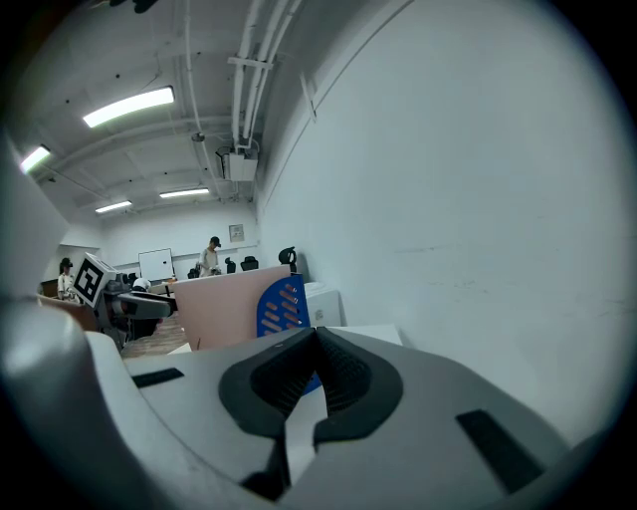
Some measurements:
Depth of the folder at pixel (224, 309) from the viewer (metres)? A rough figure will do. approx. 0.26 metres
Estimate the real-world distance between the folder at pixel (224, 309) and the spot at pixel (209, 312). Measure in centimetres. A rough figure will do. approx. 3 centimetres
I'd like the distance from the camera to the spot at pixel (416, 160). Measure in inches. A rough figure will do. approx. 17 inches
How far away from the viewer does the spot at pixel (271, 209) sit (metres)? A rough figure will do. approx. 2.59 metres
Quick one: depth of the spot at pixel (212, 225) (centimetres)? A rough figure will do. approx. 435 centimetres
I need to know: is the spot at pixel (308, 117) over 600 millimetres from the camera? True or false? true
